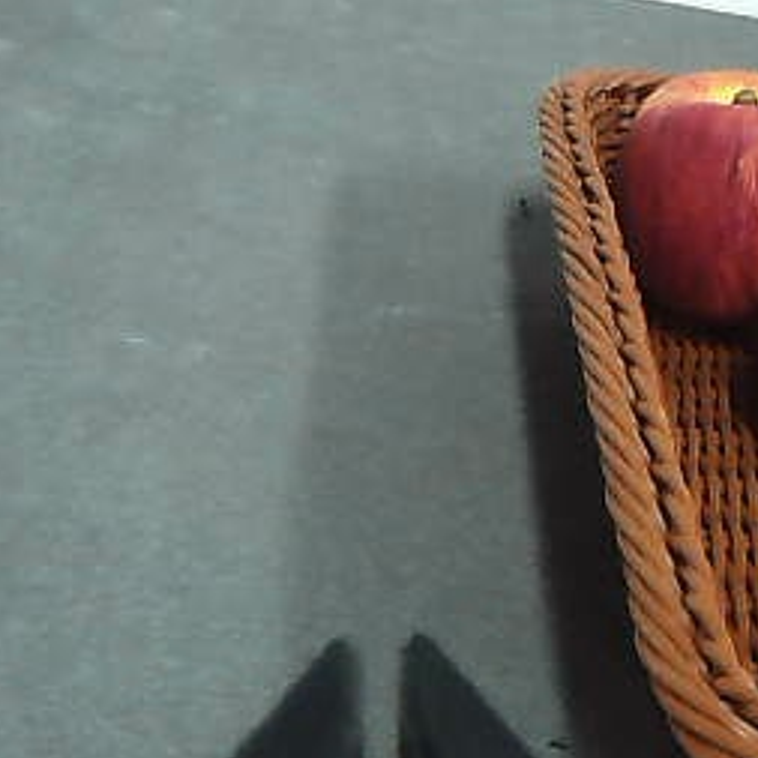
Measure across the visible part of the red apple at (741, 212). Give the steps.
Actual span ≈ 7.0 cm
Edges: (741, 73), (741, 319)
Span in the image = 319 − 73 = 246 px
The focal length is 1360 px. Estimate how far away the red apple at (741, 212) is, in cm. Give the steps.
Distance from the camera = focal length × actual span / span in the image = 1360 × 7.0 / 246 = 38.7 cm
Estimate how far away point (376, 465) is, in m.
0.34
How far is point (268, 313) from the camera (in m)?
0.39
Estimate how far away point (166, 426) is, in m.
0.34
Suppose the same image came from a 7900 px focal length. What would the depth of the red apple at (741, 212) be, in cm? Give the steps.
Distance from the camera = focal length × actual span / span in the image = 7900 × 7.0 / 246 = 224.8 cm
